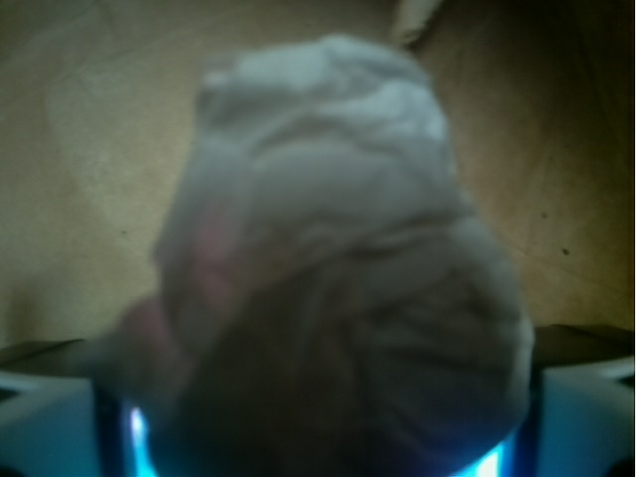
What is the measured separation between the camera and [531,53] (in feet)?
0.248

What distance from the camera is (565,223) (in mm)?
72

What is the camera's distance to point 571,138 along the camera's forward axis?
74mm

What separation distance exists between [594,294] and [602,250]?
0.035 ft

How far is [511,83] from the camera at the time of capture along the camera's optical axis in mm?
75

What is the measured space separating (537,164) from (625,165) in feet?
0.092

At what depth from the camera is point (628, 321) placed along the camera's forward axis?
0.070 meters

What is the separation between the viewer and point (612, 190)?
2.90 inches

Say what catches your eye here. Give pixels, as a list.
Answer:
- tan bag floor [79, 200]
- white paper [338, 268]

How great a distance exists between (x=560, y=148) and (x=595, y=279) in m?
0.032

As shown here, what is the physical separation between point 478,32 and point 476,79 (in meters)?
0.013

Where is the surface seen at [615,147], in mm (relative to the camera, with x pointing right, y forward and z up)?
(80, 75, 24)

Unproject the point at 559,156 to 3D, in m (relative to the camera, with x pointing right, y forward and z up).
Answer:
(0.061, 0.074, 0.021)

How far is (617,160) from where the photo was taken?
7.5cm

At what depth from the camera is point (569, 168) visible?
0.241 ft
